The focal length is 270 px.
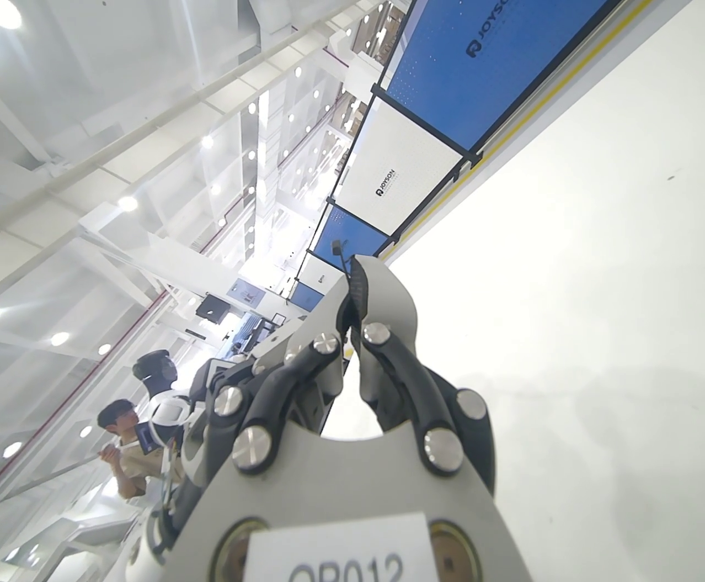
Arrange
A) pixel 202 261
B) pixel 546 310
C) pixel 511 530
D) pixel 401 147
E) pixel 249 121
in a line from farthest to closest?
1. pixel 249 121
2. pixel 202 261
3. pixel 401 147
4. pixel 546 310
5. pixel 511 530

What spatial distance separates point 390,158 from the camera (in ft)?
8.019

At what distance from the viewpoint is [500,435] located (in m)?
0.198

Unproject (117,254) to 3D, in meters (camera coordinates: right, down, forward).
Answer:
(-4.314, -0.673, 4.580)

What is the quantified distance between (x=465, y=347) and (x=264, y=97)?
747.5 cm

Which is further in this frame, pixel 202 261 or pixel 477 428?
pixel 202 261

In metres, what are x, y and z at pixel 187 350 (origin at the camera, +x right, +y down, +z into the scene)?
(-4.471, 1.611, 6.942)

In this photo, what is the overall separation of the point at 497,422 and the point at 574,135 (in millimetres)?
331

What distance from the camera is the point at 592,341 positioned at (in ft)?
0.557

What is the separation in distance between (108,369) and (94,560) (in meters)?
3.408

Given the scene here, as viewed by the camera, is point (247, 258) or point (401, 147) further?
point (247, 258)

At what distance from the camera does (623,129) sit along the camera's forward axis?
0.727 ft

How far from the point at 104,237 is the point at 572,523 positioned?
595.1cm

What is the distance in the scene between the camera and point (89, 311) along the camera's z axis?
5.449 m

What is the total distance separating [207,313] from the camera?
4.965 m

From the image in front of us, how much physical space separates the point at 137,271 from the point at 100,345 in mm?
2074

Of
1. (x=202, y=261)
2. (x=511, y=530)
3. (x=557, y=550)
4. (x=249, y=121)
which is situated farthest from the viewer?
(x=249, y=121)

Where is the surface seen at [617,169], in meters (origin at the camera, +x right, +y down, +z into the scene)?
(0.235, -0.108, 0.210)

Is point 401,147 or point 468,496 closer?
point 468,496

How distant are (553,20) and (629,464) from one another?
7.877 ft

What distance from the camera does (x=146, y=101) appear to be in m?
4.550

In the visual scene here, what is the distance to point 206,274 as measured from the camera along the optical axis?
4936mm

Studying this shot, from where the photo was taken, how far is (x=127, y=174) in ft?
13.886
